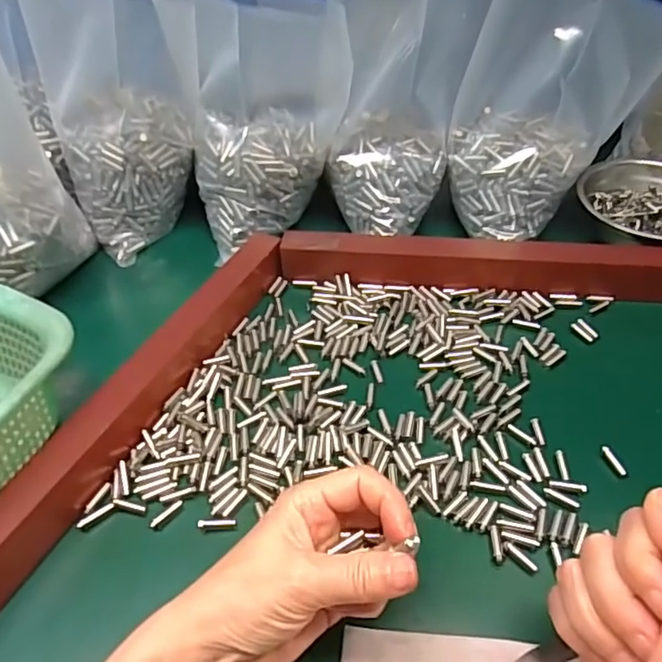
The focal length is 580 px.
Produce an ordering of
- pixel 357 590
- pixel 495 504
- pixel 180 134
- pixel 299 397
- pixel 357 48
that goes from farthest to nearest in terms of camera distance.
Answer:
pixel 180 134 → pixel 357 48 → pixel 299 397 → pixel 495 504 → pixel 357 590

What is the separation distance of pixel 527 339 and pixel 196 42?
34.9cm

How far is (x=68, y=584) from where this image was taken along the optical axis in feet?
1.084

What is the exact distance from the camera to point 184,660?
240mm

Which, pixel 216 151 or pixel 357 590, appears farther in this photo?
pixel 216 151

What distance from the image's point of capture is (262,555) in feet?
0.834

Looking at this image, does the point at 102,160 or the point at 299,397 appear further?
the point at 102,160

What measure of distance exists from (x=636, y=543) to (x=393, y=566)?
3.80 inches

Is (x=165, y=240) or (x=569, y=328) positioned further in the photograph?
(x=165, y=240)

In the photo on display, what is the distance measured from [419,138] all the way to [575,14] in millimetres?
150

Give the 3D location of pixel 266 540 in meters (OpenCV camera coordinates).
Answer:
(-0.028, 0.092, 0.261)

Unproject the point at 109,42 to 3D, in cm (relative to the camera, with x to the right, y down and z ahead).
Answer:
(-16.6, -21.7, 43.8)

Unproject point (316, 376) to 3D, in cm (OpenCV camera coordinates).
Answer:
(-1.0, 3.3, 42.1)

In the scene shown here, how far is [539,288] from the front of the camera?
476mm

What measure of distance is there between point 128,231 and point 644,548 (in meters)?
0.471

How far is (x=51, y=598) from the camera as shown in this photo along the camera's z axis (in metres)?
0.324

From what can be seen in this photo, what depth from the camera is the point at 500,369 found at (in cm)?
41.8

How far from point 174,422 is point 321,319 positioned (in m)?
0.139

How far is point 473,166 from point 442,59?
90 millimetres

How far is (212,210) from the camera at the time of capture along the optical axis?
0.535 m

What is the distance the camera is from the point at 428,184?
51.1cm

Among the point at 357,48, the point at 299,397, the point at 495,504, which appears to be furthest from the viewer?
the point at 357,48

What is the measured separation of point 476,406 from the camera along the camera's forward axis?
0.398 m
